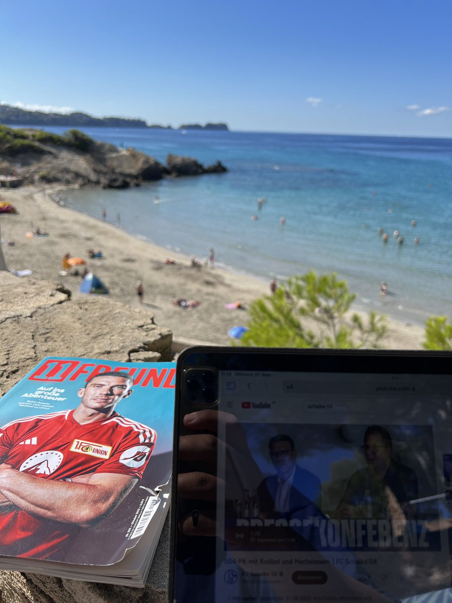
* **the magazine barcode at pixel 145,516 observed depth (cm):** 59
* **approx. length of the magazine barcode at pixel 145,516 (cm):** 5
